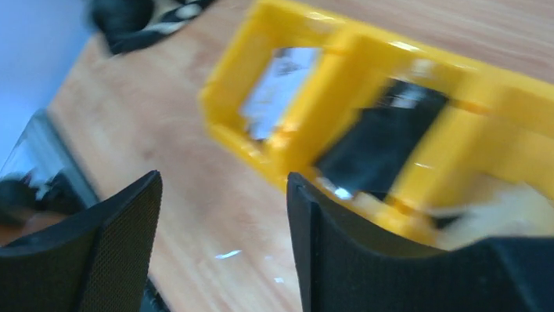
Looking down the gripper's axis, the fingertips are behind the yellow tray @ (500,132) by 11.0 centimeters.
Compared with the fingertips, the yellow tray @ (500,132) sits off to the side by 23.5 centimeters to the right.
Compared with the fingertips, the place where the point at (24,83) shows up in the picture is higher.
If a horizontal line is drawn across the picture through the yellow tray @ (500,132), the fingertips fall below it.
